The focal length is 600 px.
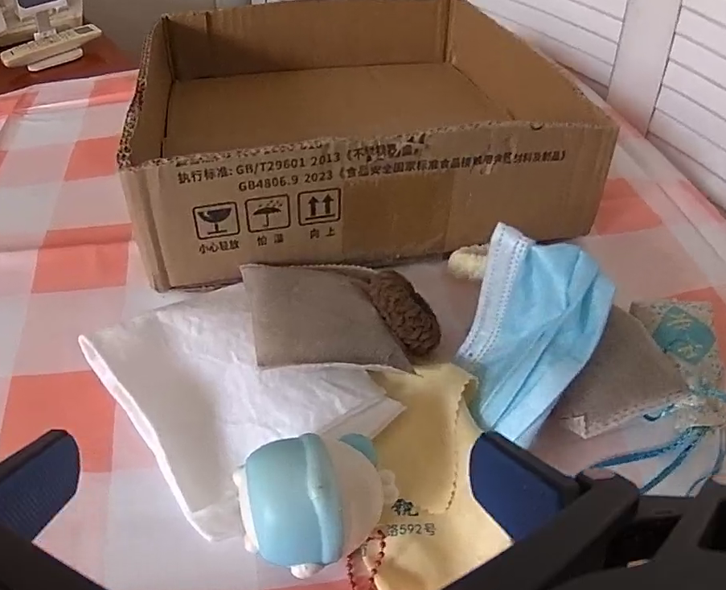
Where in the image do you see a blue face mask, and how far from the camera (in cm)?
[540, 342], 21.4 cm

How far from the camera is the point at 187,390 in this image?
231mm

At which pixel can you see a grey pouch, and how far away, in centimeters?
[307, 318], 23.9 centimeters

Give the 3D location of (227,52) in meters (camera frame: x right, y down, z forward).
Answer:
(-0.103, -0.191, 0.437)

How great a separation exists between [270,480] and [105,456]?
8.5cm

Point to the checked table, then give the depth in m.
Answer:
(18,205), 0.331 m

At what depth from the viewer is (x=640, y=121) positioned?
0.492 m

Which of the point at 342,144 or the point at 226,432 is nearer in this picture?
the point at 226,432

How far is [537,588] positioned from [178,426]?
178 millimetres

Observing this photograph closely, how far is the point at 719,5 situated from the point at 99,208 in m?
0.488

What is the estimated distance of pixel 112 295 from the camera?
282mm

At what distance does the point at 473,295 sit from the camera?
0.977 feet

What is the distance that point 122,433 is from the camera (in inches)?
8.94

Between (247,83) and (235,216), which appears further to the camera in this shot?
(247,83)

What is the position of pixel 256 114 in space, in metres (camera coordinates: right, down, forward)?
(-0.072, -0.125, 0.399)

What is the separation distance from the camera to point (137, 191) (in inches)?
9.37

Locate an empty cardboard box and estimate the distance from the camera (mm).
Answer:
(363, 173), 262 mm

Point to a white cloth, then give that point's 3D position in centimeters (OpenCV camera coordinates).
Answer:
[235,390], at (-5.1, 3.8, 23.4)

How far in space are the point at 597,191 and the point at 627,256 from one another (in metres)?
0.048

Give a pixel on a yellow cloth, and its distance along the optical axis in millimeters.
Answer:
[432, 447], 224 millimeters

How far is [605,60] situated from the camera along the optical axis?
52.5cm

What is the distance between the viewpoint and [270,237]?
0.274 metres
